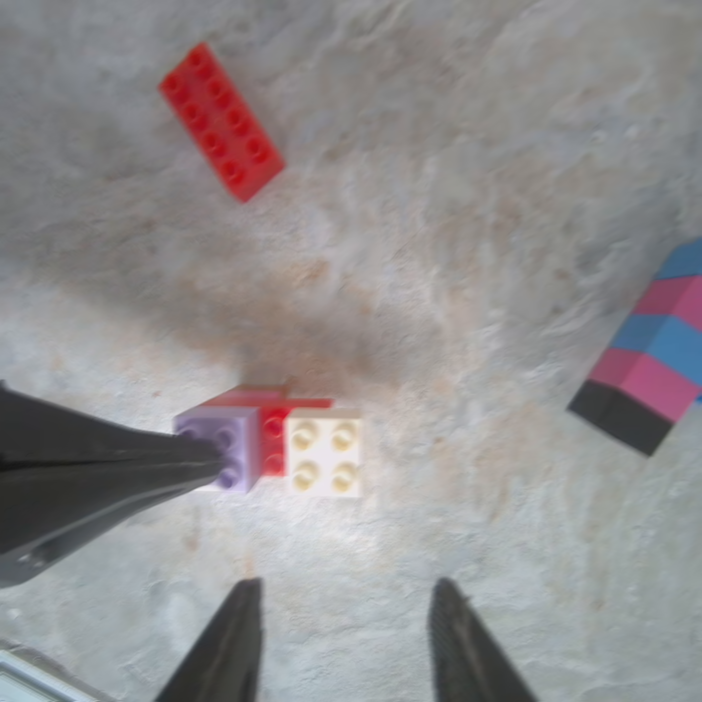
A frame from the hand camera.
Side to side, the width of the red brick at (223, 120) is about 32 millimeters.
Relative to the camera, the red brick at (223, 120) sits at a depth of 204 millimeters.
